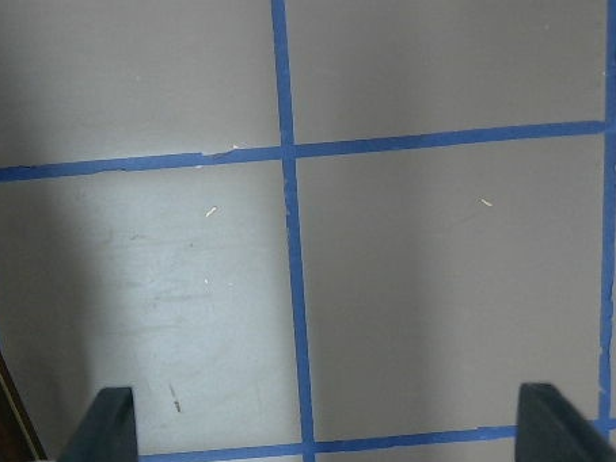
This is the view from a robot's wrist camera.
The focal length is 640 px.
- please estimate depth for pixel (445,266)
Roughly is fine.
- ~19 inches
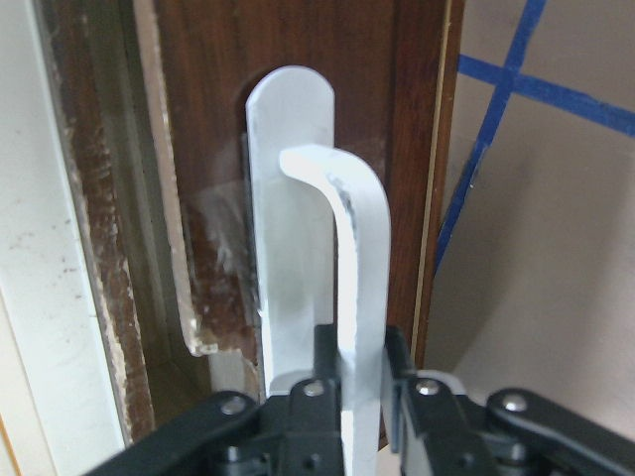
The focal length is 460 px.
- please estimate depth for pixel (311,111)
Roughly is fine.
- ~5 inches
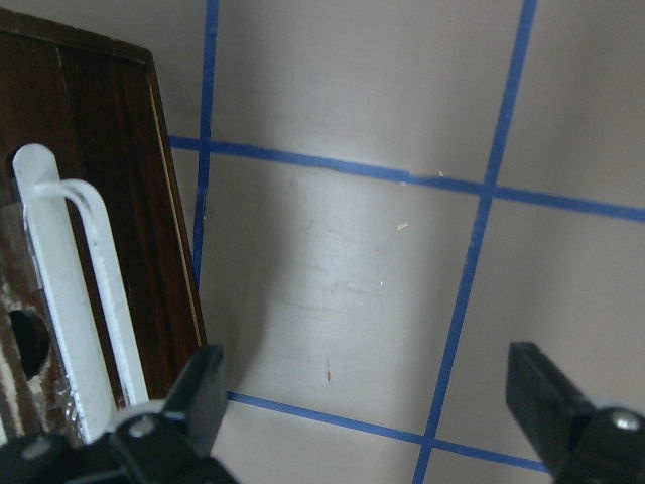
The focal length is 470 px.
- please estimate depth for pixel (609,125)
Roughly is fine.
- ~14 inches
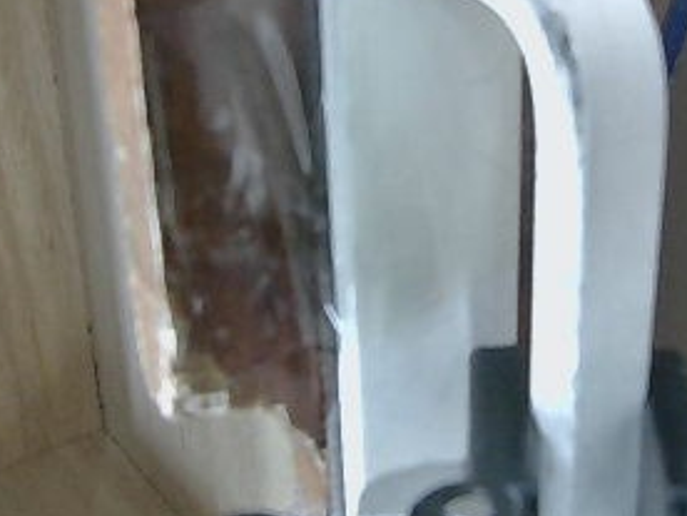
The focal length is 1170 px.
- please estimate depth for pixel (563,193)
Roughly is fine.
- ~5 inches
